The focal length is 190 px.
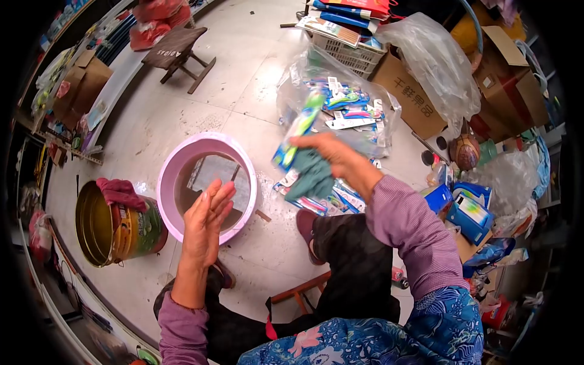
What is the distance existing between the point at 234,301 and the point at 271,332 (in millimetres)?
431

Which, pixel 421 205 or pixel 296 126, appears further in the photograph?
pixel 296 126

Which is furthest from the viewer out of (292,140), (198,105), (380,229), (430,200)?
(198,105)

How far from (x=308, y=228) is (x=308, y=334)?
17.27 inches

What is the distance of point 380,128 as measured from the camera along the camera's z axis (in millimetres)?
771

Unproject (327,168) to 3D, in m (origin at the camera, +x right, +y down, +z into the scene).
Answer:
(0.065, -0.016, 0.322)

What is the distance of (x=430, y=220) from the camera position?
226mm

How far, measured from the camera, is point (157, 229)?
588 mm

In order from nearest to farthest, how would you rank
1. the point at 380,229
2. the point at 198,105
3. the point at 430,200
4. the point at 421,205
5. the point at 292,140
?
the point at 421,205 → the point at 380,229 → the point at 292,140 → the point at 430,200 → the point at 198,105

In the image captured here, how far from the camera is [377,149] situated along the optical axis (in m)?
0.770

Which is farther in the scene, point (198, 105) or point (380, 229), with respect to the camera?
point (198, 105)

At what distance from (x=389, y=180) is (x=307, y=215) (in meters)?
0.447

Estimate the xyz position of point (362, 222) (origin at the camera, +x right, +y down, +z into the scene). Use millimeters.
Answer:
(132, 81, 312)

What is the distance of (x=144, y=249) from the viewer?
0.497 m

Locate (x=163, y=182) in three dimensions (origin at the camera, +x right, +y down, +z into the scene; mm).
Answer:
(-460, 21, 569)

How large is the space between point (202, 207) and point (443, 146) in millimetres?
1284

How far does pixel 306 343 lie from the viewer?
0.692 ft

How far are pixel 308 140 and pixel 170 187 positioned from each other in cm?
56.4

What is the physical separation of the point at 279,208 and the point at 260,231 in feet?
0.406

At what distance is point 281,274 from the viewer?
0.675m

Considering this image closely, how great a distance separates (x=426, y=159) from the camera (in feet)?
2.794

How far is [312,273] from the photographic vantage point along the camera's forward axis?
68.7 cm

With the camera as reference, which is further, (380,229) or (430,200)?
(430,200)
